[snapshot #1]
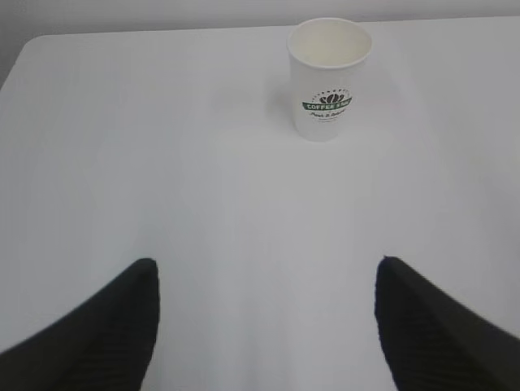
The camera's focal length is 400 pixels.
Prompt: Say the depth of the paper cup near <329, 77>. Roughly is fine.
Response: 36 centimeters

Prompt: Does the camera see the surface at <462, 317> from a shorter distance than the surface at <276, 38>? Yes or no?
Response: yes

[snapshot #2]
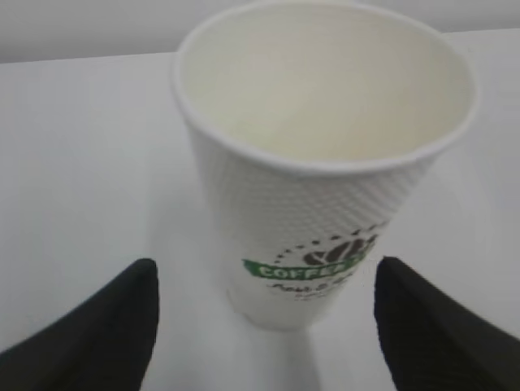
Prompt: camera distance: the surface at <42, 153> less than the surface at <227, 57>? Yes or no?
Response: no

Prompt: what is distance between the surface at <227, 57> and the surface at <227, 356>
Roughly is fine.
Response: 12 centimeters

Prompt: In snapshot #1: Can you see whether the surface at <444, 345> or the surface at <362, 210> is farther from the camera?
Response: the surface at <362, 210>

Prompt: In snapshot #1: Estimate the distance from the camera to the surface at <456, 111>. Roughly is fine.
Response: 48 centimeters

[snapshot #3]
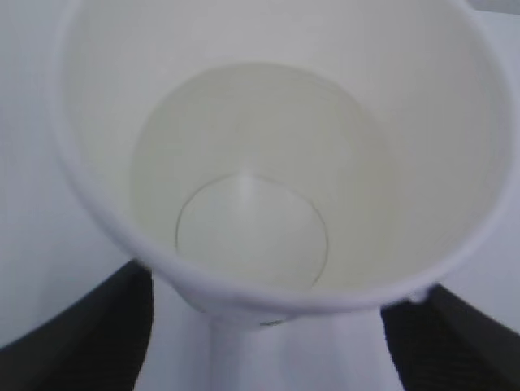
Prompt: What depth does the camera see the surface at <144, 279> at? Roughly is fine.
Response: 11 centimeters

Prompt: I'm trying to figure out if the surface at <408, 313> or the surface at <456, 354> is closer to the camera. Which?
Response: the surface at <456, 354>

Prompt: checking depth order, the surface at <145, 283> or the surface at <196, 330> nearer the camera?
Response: the surface at <145, 283>

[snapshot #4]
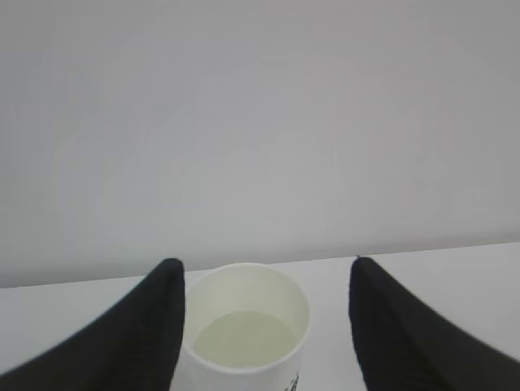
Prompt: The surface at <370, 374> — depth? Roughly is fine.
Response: 10 centimeters

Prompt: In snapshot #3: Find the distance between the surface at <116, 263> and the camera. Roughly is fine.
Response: 19 centimeters

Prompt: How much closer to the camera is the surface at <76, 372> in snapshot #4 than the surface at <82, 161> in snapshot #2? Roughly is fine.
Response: 17 centimeters

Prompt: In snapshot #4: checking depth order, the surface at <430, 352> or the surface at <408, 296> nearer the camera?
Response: the surface at <430, 352>

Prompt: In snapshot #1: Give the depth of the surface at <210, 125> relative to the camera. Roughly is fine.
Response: 47 centimeters

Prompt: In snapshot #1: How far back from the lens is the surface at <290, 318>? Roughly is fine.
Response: 33 centimeters

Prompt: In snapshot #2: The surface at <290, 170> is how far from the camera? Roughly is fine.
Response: 9 centimeters

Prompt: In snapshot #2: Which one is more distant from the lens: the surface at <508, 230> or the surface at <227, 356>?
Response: the surface at <508, 230>

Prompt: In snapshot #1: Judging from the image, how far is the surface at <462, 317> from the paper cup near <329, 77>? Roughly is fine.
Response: 31 centimeters

